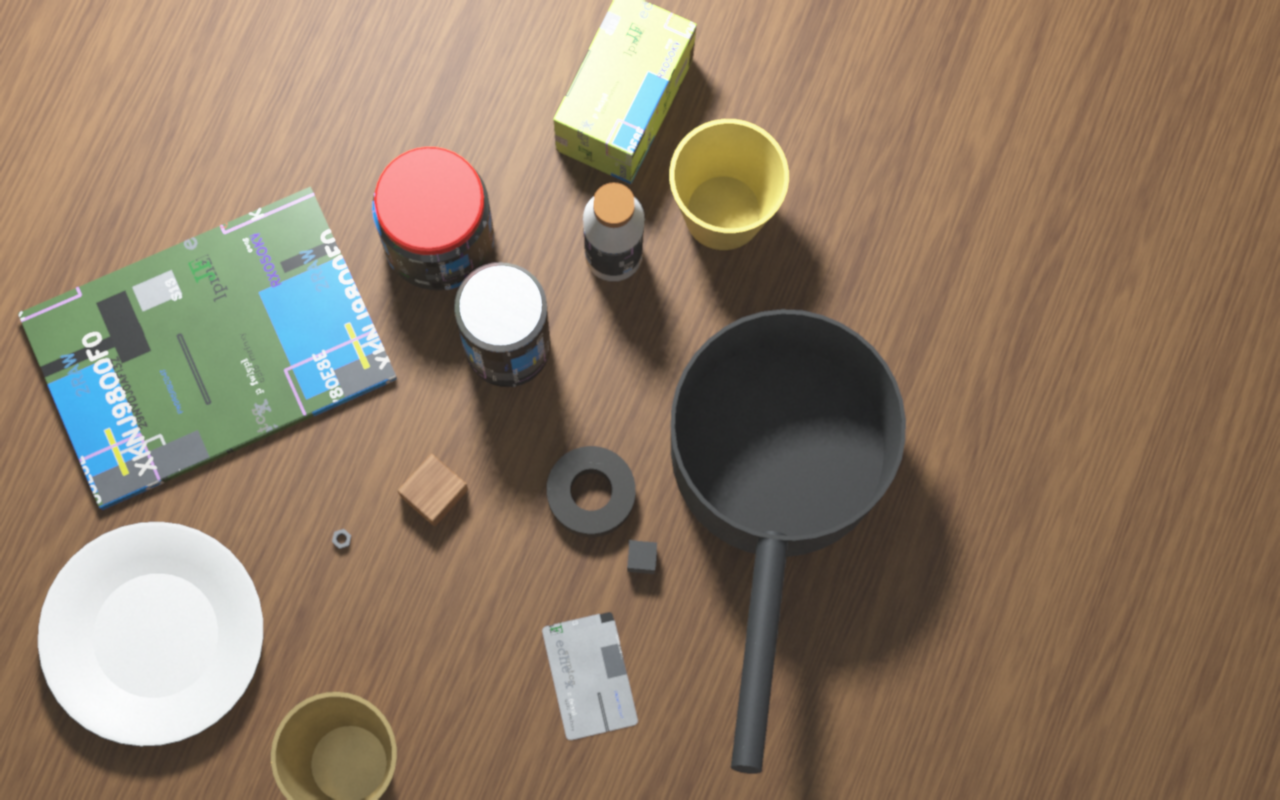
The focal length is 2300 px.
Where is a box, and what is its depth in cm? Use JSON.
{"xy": [624, 87], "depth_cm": 173.7}
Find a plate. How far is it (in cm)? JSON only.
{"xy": [150, 633], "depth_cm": 171.1}
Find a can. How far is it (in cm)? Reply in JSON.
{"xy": [504, 324], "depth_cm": 164.4}
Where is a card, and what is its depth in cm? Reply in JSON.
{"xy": [589, 675], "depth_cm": 171.1}
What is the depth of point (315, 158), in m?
1.797
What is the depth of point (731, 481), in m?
1.741
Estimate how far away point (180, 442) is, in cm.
173.5
